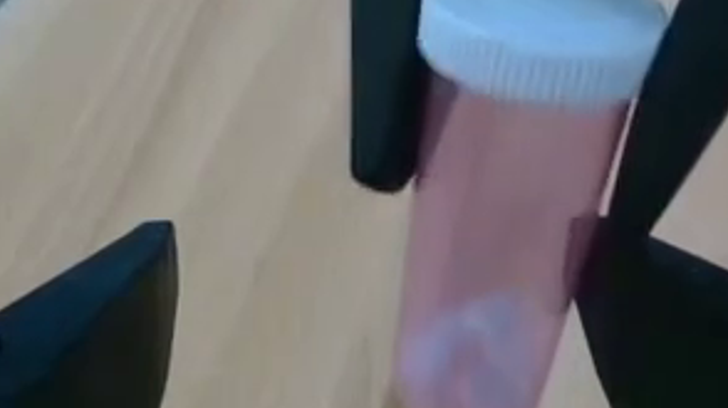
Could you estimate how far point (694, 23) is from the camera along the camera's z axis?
82mm

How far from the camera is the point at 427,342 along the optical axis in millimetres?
108

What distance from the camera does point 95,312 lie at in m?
0.077

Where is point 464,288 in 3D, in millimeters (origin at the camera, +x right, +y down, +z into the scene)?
(12, 10, 100)

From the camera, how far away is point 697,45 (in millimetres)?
82

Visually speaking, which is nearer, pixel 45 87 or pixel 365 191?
pixel 365 191

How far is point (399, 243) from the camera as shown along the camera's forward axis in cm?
22.6

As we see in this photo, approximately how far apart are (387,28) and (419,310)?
0.037 m

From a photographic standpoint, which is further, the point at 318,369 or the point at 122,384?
the point at 318,369

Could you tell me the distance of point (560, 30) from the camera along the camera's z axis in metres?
0.083

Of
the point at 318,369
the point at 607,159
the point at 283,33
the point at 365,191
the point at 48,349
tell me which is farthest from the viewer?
the point at 283,33

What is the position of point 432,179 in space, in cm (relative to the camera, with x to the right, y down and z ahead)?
(0.8, -0.3, 9.6)

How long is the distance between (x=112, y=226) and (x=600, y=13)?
0.615ft

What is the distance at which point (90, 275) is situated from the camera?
8.6 centimetres

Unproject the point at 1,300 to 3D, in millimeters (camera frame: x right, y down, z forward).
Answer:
(-107, 28, 232)

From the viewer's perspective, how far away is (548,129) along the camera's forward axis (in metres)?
0.085

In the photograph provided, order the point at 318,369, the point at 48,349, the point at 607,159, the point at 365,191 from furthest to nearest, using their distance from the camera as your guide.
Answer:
the point at 365,191 → the point at 318,369 → the point at 607,159 → the point at 48,349

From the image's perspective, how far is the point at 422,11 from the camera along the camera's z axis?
0.089 metres

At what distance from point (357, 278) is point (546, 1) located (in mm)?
142

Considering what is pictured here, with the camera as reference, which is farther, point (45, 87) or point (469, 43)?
point (45, 87)

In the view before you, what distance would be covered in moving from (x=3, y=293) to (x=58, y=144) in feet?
0.179
